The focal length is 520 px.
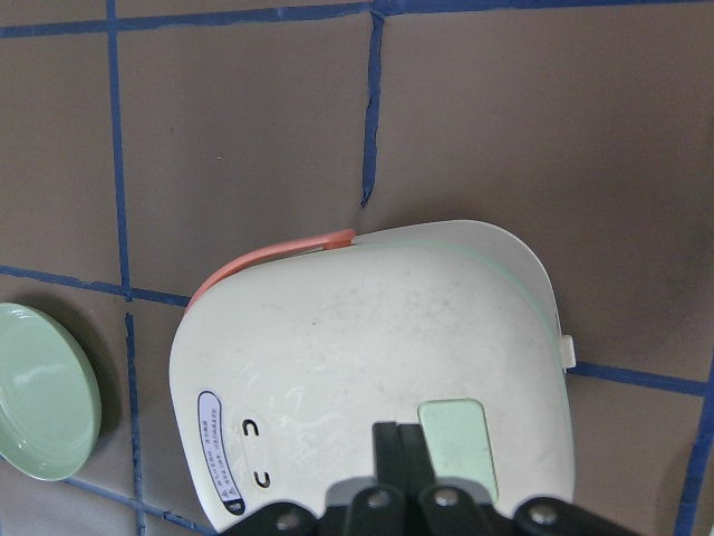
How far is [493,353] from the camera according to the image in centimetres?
19.2

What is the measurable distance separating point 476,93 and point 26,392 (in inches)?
22.72

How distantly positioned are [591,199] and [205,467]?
0.920 feet

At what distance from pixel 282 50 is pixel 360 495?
0.358 m

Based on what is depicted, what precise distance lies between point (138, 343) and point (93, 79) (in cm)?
25.0

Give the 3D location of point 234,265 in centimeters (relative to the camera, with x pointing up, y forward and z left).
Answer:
(0.0, 27.9, 7.0)

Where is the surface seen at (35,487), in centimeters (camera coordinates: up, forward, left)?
(-26.8, 61.6, 39.5)

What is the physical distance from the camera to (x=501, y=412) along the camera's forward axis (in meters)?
0.195

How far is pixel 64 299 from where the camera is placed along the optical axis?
535mm

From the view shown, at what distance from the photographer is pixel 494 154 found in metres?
0.354

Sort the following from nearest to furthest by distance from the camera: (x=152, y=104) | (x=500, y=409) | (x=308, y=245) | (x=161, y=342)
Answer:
(x=500, y=409) → (x=308, y=245) → (x=152, y=104) → (x=161, y=342)

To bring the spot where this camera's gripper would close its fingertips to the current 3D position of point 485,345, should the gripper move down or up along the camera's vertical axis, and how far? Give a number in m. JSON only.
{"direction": "up", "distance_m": 0.030}

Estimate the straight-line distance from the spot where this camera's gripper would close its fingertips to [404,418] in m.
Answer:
0.046

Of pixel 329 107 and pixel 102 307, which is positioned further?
pixel 102 307

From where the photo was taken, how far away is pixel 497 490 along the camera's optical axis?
0.202 metres

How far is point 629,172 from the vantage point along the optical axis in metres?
0.327

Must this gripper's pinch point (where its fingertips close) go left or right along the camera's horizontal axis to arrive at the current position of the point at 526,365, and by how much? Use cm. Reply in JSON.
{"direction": "right", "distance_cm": 5.0}

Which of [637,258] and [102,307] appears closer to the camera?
[637,258]

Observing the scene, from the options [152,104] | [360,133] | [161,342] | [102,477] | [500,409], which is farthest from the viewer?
[102,477]

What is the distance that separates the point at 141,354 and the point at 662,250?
1.505ft

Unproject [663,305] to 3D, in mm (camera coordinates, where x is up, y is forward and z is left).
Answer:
(-27, 334, -194)

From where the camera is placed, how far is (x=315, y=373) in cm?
21.6

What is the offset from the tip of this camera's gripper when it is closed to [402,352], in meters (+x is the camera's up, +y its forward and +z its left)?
(0.026, 0.042, -0.004)

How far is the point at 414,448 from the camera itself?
0.140 m

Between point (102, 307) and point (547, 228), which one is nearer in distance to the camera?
point (547, 228)

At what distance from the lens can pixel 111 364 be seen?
1.729 ft

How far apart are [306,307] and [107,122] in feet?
1.181
